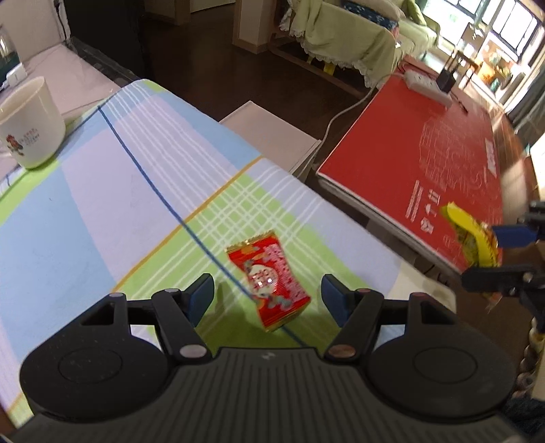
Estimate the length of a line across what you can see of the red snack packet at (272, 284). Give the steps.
Real size ≈ 7.0 cm
Edges: (249, 238), (291, 320)
Size in the image = √((291 − 249)² + (320 − 238)²) = 92 px
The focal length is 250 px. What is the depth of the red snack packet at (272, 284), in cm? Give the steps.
Depth = focal length × real size ÷ size in the image = 250 × 7.0 ÷ 92 = 19.0 cm
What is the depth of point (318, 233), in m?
0.210
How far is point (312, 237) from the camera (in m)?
0.207
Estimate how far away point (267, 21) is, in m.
1.452
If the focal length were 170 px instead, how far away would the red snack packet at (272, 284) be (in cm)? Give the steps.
Depth = focal length × real size ÷ size in the image = 170 × 7.0 ÷ 92 = 12.9 cm
